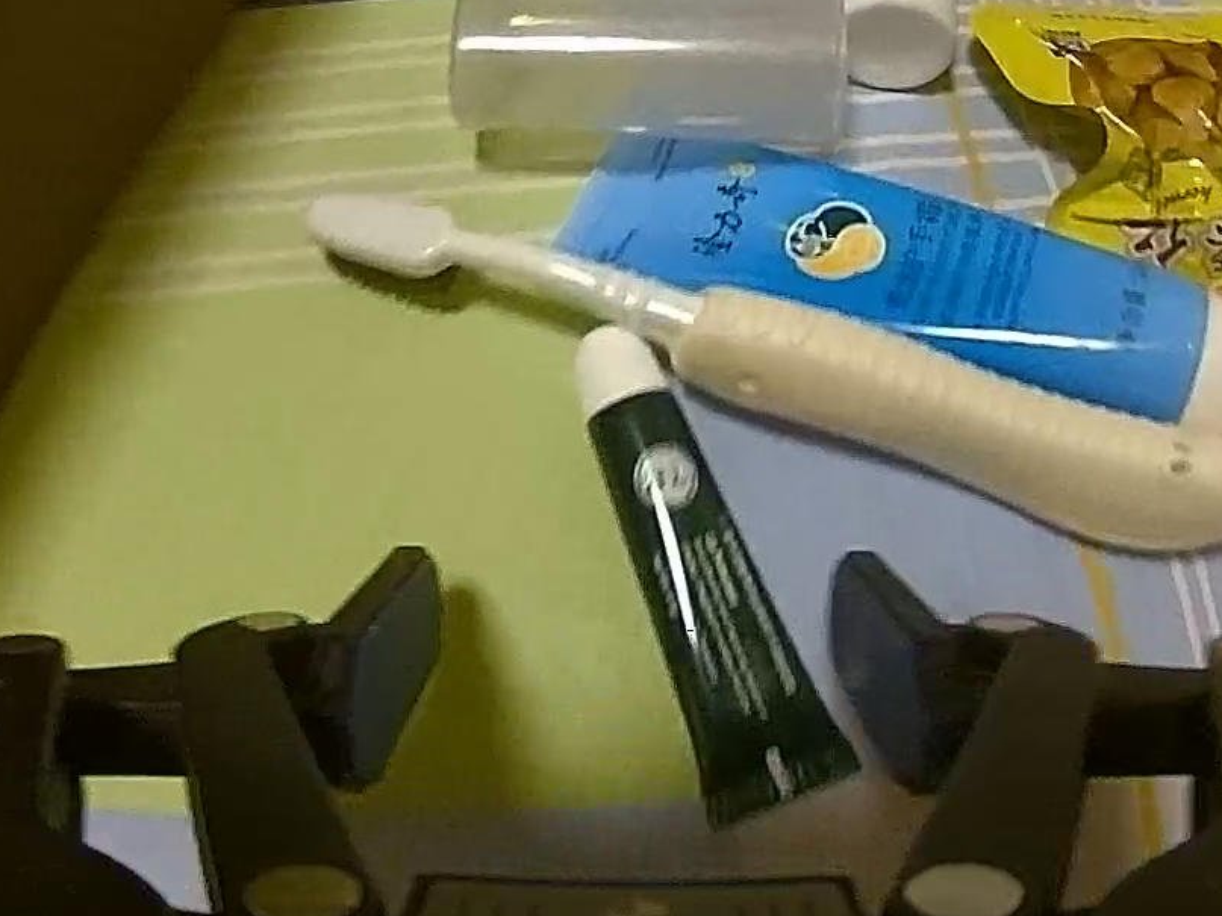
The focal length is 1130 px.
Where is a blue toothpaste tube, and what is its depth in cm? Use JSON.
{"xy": [919, 279], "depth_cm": 19.2}
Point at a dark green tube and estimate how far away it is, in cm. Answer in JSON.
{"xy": [715, 589], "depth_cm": 16.9}
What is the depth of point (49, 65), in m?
0.18
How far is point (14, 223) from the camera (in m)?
0.18
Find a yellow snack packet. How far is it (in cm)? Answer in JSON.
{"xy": [1192, 165], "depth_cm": 20.3}
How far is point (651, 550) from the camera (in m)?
0.17
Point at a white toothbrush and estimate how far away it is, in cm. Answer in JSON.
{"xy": [889, 377], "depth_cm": 17.4}
